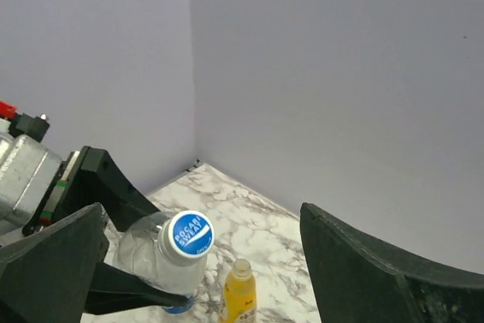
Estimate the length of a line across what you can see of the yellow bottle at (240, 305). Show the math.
Actual size ≈ 5.5 cm
Edges: (222, 304), (256, 306)
Size in the image = √((256 − 222)² + (306 − 304)²) = 34 px
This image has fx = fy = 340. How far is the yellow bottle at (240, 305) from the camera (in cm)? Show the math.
Depth = focal length × actual size / size in the image = 340 × 5.5 / 34 = 55.0 cm
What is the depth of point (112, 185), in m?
0.241
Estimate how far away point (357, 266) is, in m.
0.088
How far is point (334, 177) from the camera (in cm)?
74.6
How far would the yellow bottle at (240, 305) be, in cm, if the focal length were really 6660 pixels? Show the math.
Depth = focal length × actual size / size in the image = 6660 × 5.5 / 34 = 1077.4 cm
